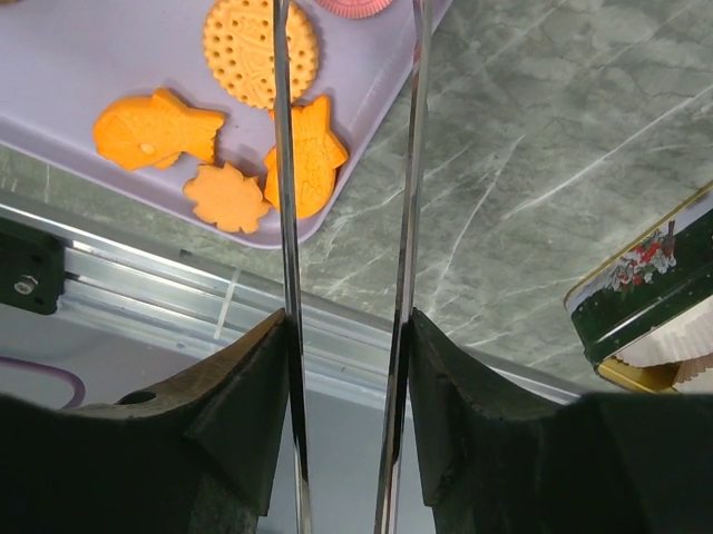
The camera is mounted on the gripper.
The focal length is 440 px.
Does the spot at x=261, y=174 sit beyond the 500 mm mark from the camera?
no
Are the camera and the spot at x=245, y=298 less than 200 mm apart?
no
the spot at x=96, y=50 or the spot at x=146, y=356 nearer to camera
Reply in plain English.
Of the spot at x=96, y=50 and the spot at x=146, y=356, the one in front from the camera's view is the spot at x=96, y=50.
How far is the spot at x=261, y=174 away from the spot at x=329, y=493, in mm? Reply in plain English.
Going straight from the spot at x=261, y=174 to the spot at x=329, y=493 covers 386 mm.
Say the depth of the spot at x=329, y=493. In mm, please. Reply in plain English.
The distance from the camera to the spot at x=329, y=493 is 473 mm.
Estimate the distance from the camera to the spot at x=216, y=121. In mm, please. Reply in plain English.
In this image, the depth of the spot at x=216, y=121 is roughly 202 mm.
